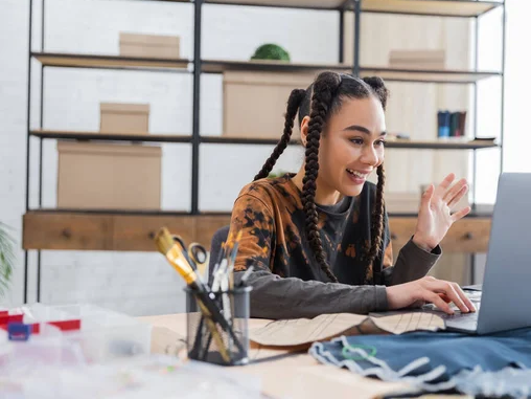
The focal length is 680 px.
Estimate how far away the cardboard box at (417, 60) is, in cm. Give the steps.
Edges: (388, 59), (445, 59)
True size across the line of sight ≈ 29.1 cm
Size in pixels = 445 - 388 = 57 px
Distance from the camera = focal length * true size / size in pixels = 680 * 29.1 / 57 = 347.2 cm
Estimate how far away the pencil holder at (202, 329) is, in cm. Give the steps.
Edges: (234, 287), (234, 365)
True size across the line of sight ≈ 9.1 cm
Size in pixels = 365 - 287 = 78 px
Distance from the camera = focal length * true size / size in pixels = 680 * 9.1 / 78 = 79.3 cm
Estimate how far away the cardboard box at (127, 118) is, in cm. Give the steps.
Edges: (99, 117), (148, 119)
True size across the line of sight ≈ 23.1 cm
Size in pixels = sqrt((148 - 99)^2 + (119 - 117)^2) = 49 px
Distance from the camera = focal length * true size / size in pixels = 680 * 23.1 / 49 = 320.6 cm
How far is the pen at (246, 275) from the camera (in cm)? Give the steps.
Edges: (251, 265), (243, 285)
True size across the line of sight ≈ 2.6 cm
Size in pixels = sqrt((251 - 243)^2 + (285 - 265)^2) = 22 px
Distance from the camera = focal length * true size / size in pixels = 680 * 2.6 / 22 = 80.4 cm
